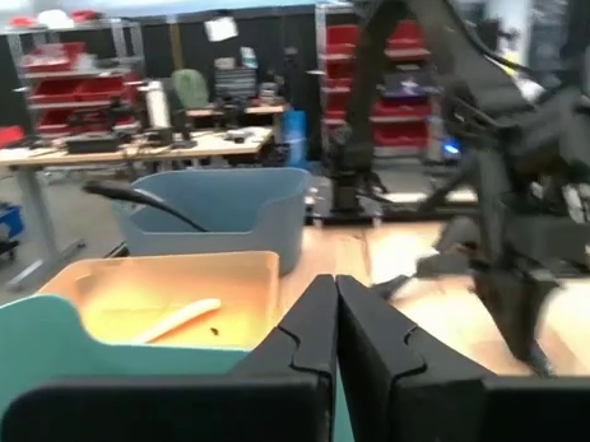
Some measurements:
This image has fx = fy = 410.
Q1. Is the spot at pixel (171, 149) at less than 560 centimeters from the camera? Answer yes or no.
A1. yes

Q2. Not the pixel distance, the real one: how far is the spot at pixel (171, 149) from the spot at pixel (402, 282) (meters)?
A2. 1.984 meters

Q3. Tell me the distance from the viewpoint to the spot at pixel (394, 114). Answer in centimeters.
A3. 440.3 centimeters

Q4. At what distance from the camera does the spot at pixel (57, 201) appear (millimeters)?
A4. 3984 millimeters

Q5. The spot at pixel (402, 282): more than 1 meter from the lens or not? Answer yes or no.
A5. no

